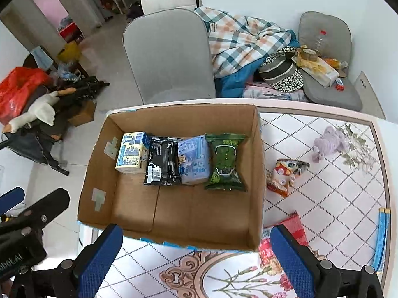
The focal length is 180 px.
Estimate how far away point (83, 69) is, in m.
1.51
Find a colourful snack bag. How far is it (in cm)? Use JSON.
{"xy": [286, 172], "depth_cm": 30.9}
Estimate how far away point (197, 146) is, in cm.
36.1
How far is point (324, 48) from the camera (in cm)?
63.9
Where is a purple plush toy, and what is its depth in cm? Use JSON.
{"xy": [329, 144], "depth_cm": 31.0}
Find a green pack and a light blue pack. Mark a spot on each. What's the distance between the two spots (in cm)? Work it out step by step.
Green pack: at (226, 161), depth ~ 32.8 cm
Light blue pack: at (194, 163), depth ~ 35.4 cm
Difference across the image ~ 6.0 cm
Depth difference = 35.4 - 32.8 = 2.6 cm
Total distance = sqrt(difference across the image**2 + depth difference**2) = sqrt(6.0**2 + 2.6**2) = 6.5 cm
